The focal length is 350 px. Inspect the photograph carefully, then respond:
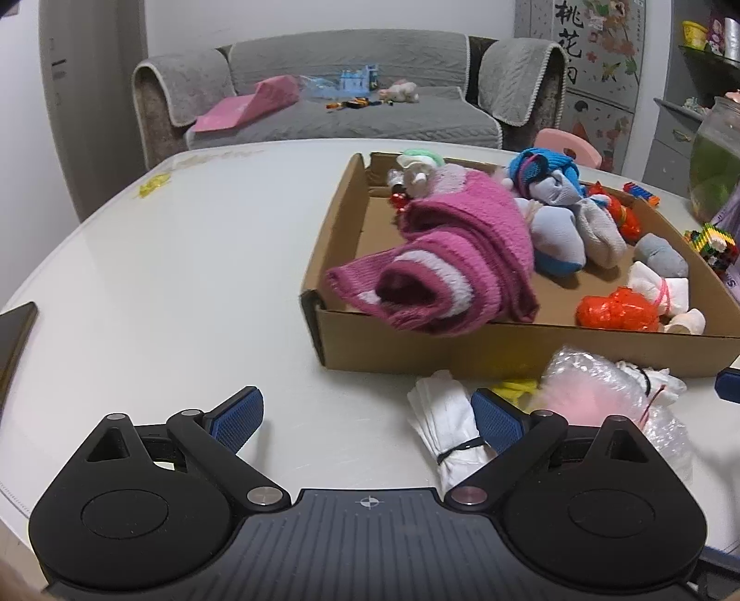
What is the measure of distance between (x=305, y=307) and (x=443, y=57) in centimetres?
167.5

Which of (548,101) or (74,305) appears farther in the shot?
(548,101)

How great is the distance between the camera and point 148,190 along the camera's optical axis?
39.9cm

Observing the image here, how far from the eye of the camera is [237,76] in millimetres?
1323

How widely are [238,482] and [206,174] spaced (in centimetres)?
48.6

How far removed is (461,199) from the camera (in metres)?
0.155

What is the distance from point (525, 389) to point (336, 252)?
13.3cm

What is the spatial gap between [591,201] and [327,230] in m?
0.216

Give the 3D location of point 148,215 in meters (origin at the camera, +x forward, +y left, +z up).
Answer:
(0.345, 0.268, 0.121)

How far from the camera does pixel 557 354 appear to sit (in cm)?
15.1

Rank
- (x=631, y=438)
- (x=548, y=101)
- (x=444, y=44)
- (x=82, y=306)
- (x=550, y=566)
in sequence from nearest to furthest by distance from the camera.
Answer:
(x=550, y=566) → (x=631, y=438) → (x=82, y=306) → (x=548, y=101) → (x=444, y=44)

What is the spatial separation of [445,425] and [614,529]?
4.21 inches

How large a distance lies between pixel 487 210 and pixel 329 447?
132 mm

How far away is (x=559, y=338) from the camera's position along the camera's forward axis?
153 millimetres

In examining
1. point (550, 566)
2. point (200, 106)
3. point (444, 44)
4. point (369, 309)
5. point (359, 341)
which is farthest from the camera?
point (444, 44)

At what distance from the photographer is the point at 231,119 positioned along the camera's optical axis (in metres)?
1.035

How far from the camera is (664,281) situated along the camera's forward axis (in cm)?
20.2

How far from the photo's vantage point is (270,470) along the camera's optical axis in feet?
0.468

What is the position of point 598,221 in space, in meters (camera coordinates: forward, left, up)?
(0.228, -0.184, 0.076)

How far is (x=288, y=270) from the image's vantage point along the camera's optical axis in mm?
255

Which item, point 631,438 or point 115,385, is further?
point 115,385

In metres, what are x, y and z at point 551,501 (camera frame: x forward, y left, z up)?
(0.052, -0.034, -0.035)

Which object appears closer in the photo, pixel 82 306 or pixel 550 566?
pixel 550 566
